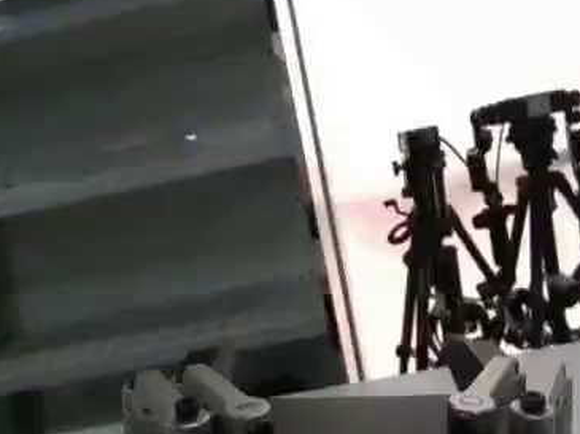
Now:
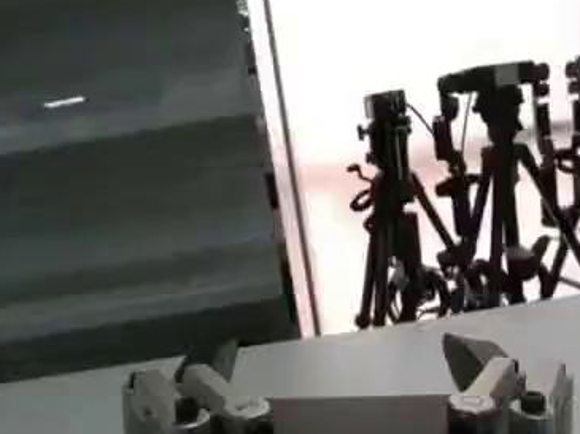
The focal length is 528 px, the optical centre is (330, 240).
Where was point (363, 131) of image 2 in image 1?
[398, 167]
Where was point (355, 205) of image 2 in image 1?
[392, 238]
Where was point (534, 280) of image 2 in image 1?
[576, 307]
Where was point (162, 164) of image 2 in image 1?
[203, 206]
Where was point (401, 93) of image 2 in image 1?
[434, 128]
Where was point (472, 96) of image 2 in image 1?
[505, 127]
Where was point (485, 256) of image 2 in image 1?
[525, 285]
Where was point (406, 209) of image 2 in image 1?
[444, 242]
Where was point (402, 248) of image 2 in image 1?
[442, 280]
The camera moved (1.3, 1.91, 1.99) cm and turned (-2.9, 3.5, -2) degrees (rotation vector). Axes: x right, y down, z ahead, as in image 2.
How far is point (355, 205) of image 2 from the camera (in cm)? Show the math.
Match in image 1: (392, 238)
Lens distortion: small
Without the rotation = (392, 238) rotated by (2.9, -3.5, 2) degrees = (360, 213)
Disparity in y = 213 - 205 = 8 px, too small to triangulate
Depth by eye: about 133.2 cm
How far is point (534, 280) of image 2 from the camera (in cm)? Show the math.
Match in image 1: (576, 307)
Lens distortion: small
Without the rotation = (576, 307) rotated by (2.9, -3.5, 2) degrees = (535, 286)
Disparity in y = 286 - 280 = 6 px, too small to triangulate
Depth by eye: about 123.9 cm
